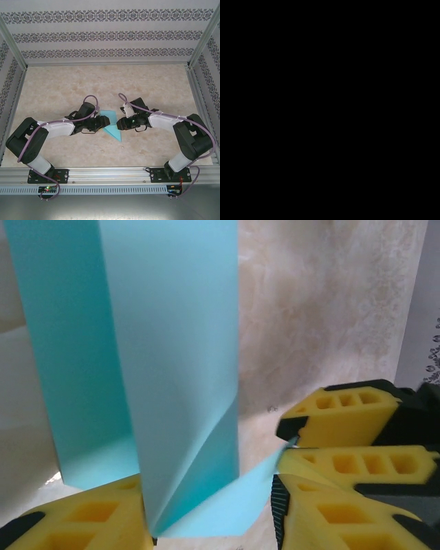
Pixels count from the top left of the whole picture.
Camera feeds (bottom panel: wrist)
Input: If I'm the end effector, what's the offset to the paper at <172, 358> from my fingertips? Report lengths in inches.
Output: Left by 0.8 in / up by 1.3 in / forward by 1.6 in
